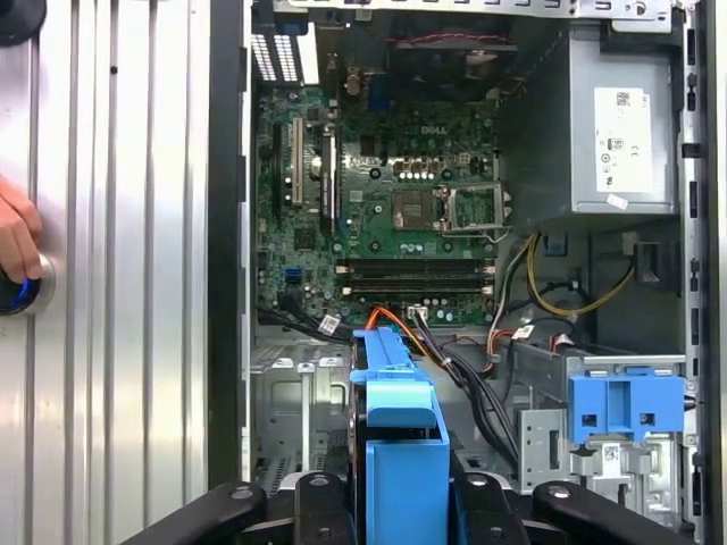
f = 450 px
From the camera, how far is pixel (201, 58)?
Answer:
480 mm
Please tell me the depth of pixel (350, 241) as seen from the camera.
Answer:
461 mm
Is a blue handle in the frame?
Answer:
yes
